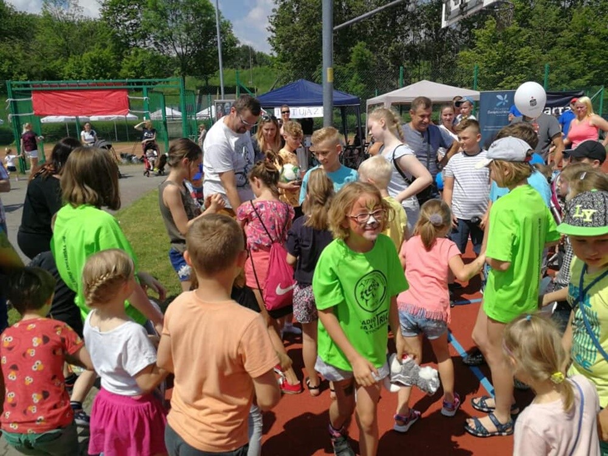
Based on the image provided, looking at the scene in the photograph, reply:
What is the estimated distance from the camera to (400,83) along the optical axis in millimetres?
18875

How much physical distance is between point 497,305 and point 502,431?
922 millimetres

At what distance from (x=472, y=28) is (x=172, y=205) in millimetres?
44821

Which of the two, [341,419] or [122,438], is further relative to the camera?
[341,419]

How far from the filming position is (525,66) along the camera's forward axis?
26.5 meters

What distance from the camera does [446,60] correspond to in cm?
3838

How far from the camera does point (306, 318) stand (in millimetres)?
3428

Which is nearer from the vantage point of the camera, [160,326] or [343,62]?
[160,326]

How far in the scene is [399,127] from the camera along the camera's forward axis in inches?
163

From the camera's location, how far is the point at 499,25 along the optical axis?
3297 centimetres

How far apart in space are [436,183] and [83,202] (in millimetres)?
4484

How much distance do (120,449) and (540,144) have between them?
6.06 m

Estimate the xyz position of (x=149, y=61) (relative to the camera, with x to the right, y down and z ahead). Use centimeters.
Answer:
(-2012, -2162, 6019)

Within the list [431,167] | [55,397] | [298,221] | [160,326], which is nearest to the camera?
[55,397]

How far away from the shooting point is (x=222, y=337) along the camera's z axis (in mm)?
1795

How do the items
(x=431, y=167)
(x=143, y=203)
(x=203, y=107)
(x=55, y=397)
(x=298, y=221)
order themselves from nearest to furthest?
(x=55, y=397)
(x=298, y=221)
(x=431, y=167)
(x=143, y=203)
(x=203, y=107)

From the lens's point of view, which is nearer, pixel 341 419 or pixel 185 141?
pixel 341 419

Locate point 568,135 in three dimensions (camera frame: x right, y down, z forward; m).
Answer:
(4.07, -1.43, 7.12)

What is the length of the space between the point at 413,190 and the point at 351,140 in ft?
61.4

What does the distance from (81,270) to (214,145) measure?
6.69 feet

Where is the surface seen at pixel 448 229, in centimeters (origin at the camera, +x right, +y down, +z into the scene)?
(101, 1, 323)

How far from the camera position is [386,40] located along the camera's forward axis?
39.6m

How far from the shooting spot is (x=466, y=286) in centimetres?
578
